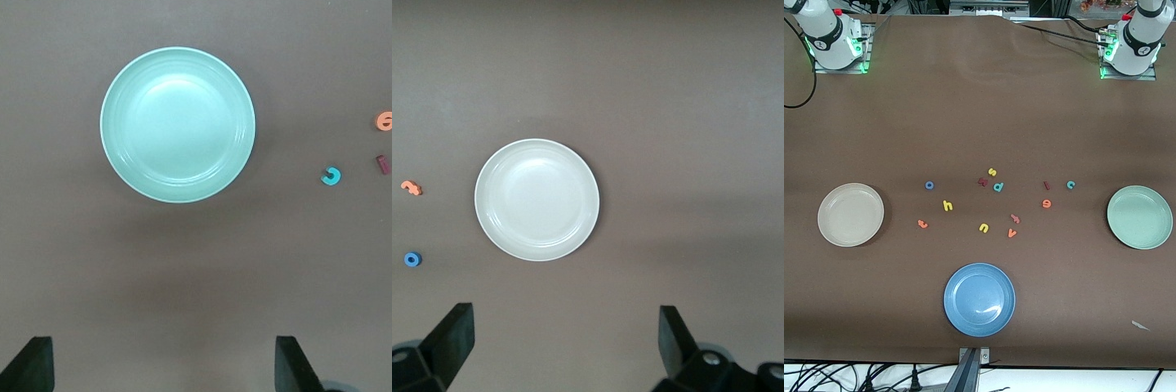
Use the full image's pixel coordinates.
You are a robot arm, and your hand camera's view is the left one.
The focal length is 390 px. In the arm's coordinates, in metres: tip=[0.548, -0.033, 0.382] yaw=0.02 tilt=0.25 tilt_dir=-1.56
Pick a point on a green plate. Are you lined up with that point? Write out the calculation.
Green plate: pixel (178, 124)
Spot straight below the gripper: (181, 150)
Error right in the image ≈ -0.005 m
Error up in the image ≈ 0.033 m
Image right, in the arm's axes = (cos(yaw), sin(yaw)) = (cos(0.02), sin(0.02)) = (1.000, 0.020)
Image up, in the arm's axes = (-sin(yaw), cos(yaw)) = (-0.020, 1.000)
Move = error right × image right + error up × image up = -0.005 × (1.000, 0.020) + 0.033 × (-0.020, 1.000) = (-0.006, 0.033) m
New position = tip + move = (0.548, -0.033) + (-0.006, 0.033) = (0.542, 0.000) m
Distance to move = √((-0.006)² + 0.033²) = 0.034 m
Lined up (within 0.02 m)? 0.034 ≥ 0.02, so no
